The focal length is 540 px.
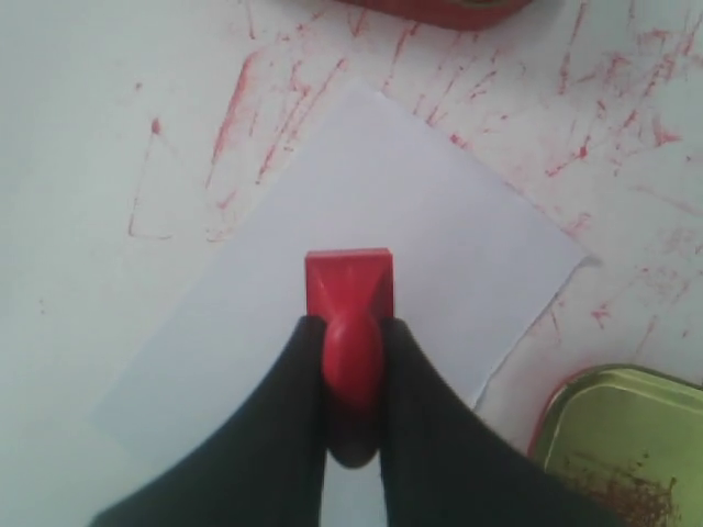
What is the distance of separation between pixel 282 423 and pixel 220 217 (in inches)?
4.73

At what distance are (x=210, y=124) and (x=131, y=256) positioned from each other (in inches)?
2.08

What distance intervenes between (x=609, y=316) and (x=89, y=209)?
184mm

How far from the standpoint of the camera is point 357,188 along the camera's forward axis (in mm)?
189

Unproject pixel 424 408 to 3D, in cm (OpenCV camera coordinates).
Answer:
(1.1, 2.5, 8.2)

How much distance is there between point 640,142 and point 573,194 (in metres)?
0.030

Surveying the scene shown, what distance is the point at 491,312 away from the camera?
0.622 ft

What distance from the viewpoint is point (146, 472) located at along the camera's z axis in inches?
7.28

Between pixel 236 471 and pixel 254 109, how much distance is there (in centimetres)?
14.4

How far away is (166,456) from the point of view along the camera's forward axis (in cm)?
18.5

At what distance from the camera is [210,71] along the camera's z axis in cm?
18.9

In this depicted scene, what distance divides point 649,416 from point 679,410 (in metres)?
0.011

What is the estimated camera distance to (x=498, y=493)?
0.063 metres

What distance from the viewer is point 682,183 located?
194mm

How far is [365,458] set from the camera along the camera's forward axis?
0.100m

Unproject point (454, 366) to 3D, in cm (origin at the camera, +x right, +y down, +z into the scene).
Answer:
(3.6, 4.3, 18.9)

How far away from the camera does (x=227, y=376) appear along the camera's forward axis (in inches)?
7.32

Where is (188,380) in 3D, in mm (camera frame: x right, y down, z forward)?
(-56, 47, 186)
